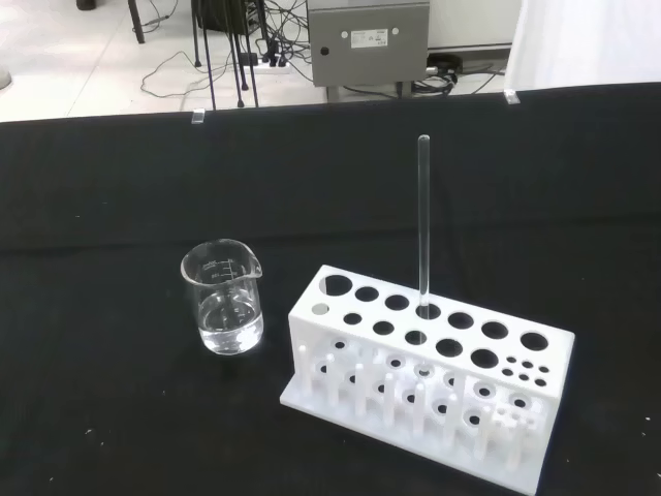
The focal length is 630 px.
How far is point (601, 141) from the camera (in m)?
0.900
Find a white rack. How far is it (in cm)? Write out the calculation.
Location: (429, 381)
Opposite edges: (291, 343), (555, 415)
Apparent span = √((555 − 291)² + (415 − 343)²) = 274 px
Physical span ≈ 22.9 cm
Depth = focal length × physical span ÷ apparent span = 630 × 22.9 ÷ 274 = 52.7 cm
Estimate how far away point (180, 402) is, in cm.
58.7
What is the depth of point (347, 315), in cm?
54.5
